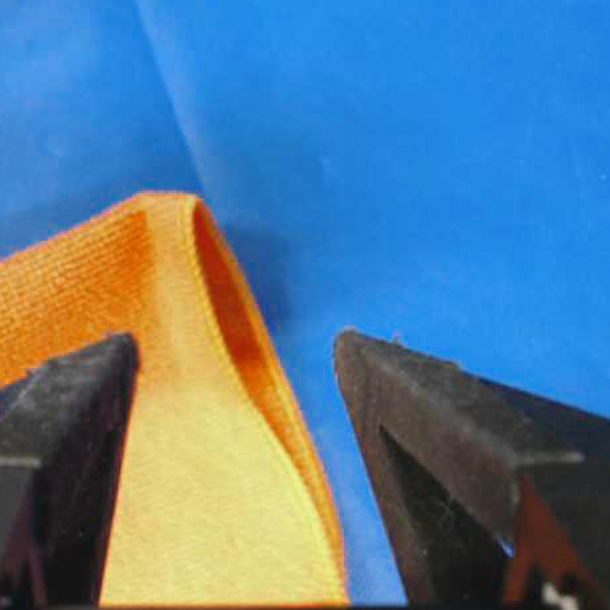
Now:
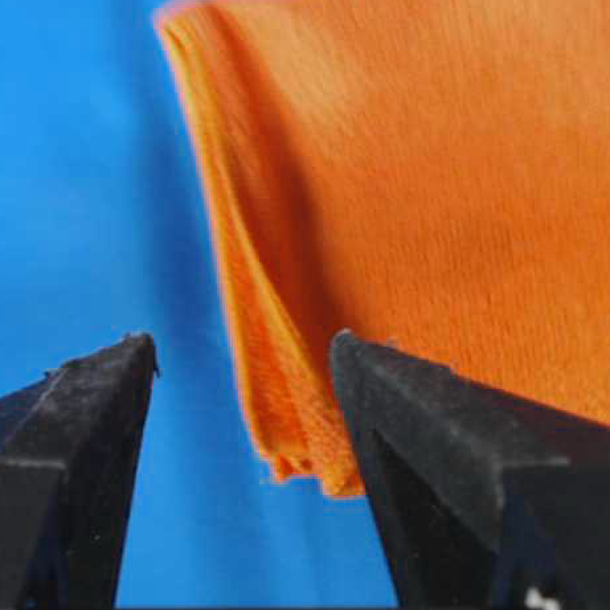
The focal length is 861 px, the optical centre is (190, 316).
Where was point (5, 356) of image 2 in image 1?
out of view
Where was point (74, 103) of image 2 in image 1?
out of view
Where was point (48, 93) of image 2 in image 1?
out of view
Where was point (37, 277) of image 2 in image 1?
out of view
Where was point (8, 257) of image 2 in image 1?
out of view
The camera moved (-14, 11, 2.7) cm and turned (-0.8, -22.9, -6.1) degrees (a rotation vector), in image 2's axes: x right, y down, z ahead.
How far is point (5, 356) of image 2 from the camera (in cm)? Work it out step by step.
In image 1: out of view, so can't triangulate
Estimated depth ≈ 26.8 cm
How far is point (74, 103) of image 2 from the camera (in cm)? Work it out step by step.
In image 1: out of view, so can't triangulate
Estimated depth ≈ 27.6 cm
